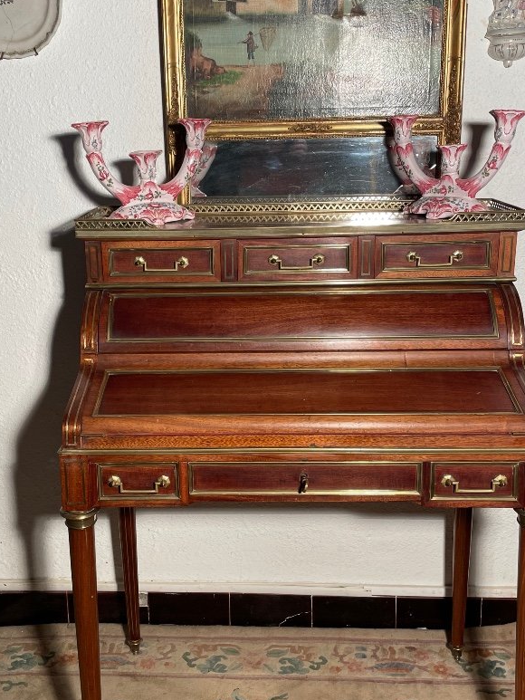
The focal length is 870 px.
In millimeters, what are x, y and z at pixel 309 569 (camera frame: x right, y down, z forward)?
(160, 758, 3015)

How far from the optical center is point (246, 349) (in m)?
2.31

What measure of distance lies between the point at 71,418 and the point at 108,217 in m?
0.60

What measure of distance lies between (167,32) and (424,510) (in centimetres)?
175

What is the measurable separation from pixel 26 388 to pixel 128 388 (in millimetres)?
835

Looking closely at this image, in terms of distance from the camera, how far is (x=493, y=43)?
8.48ft

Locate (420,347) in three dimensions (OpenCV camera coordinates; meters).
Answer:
(0.41, -0.01, 2.29)

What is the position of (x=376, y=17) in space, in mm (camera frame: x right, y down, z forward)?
(334, -978, 2574)

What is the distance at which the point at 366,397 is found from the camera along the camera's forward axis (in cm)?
213

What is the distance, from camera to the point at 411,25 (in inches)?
101

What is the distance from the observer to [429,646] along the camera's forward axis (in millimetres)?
2938

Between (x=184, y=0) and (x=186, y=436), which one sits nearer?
(x=186, y=436)

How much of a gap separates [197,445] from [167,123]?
1.11 metres

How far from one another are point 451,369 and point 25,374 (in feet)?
4.64

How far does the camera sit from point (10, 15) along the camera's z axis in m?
2.58

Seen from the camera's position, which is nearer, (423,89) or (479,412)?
(479,412)

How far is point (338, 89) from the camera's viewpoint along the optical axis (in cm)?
262

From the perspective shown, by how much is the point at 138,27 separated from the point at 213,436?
1325mm

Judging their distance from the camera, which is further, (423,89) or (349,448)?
(423,89)

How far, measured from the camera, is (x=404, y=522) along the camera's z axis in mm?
2969

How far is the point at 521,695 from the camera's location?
7.27ft
